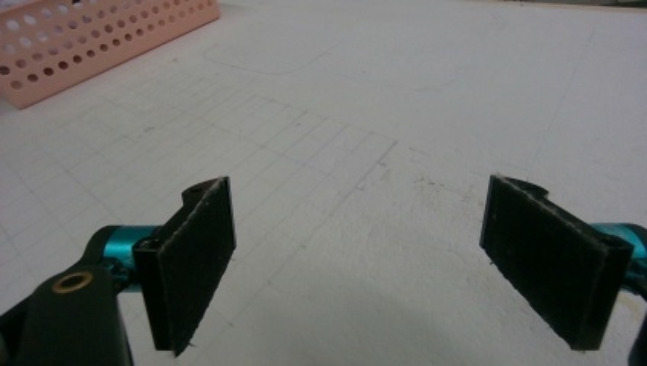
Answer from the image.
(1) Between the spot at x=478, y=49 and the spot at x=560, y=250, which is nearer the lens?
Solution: spot at x=560, y=250
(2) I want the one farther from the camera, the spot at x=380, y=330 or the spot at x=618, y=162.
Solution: spot at x=618, y=162
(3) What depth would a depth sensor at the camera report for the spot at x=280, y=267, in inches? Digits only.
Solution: 6.3
